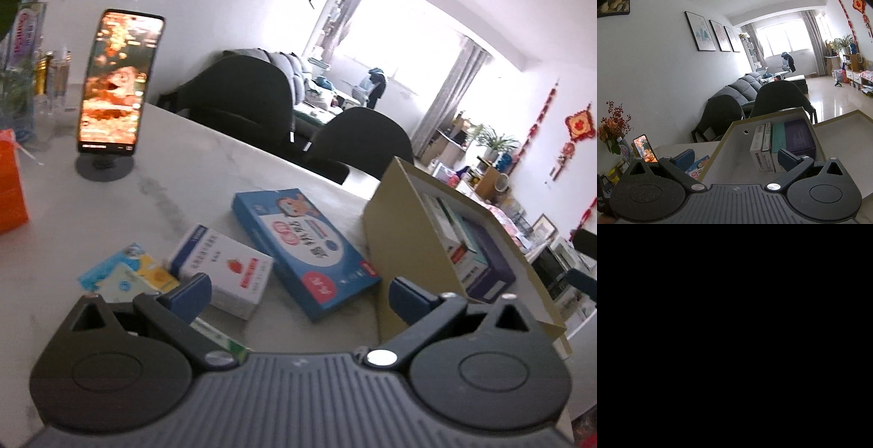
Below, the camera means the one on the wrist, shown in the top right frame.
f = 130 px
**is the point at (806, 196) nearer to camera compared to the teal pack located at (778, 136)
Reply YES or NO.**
YES

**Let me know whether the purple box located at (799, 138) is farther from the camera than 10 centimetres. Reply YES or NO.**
YES

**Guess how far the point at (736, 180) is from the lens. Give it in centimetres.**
34.7 centimetres

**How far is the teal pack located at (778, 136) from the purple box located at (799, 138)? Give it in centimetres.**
6.6 centimetres

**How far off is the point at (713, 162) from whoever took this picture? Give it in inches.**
11.8 inches

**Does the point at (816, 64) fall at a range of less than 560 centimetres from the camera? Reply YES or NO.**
YES

